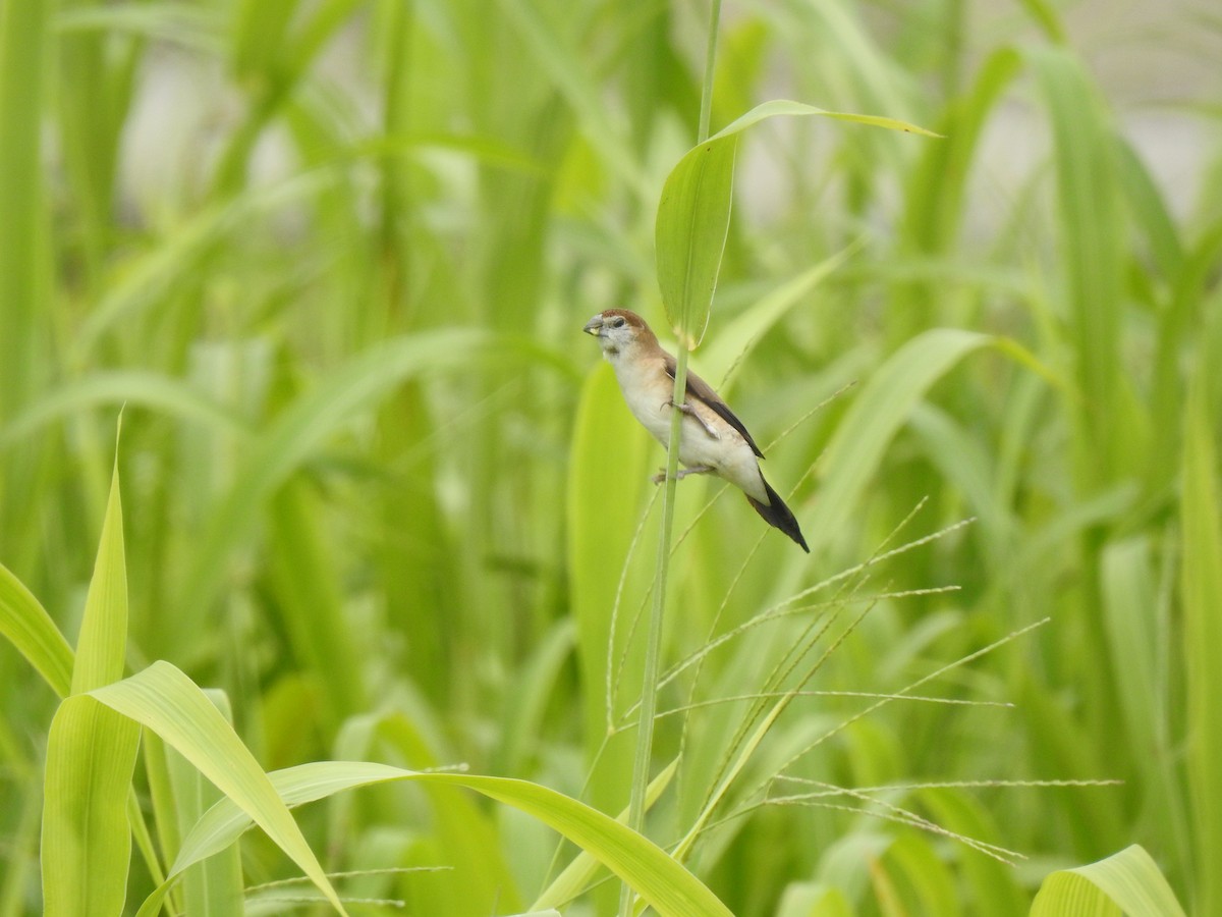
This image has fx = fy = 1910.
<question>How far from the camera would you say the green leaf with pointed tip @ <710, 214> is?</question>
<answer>58.1 centimetres</answer>
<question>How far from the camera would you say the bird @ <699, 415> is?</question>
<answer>65.6 centimetres</answer>
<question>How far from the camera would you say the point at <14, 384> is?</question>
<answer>94.5 centimetres</answer>
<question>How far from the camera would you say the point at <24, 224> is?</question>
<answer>93.9 centimetres</answer>
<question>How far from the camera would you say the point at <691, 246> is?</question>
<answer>58.3 centimetres</answer>
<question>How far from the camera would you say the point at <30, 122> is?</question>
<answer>93.7 centimetres</answer>
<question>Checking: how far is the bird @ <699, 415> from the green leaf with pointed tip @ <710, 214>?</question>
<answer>9.5 centimetres</answer>
